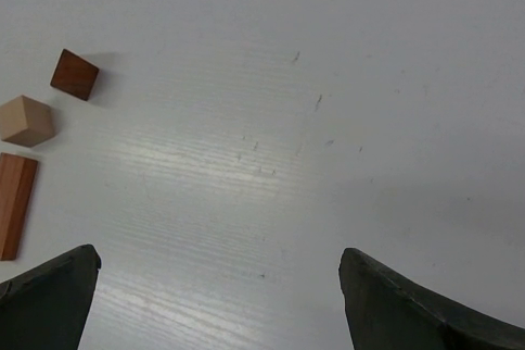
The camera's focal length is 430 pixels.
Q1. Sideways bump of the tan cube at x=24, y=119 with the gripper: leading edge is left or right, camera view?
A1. left

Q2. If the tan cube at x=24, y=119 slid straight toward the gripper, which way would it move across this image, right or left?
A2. right

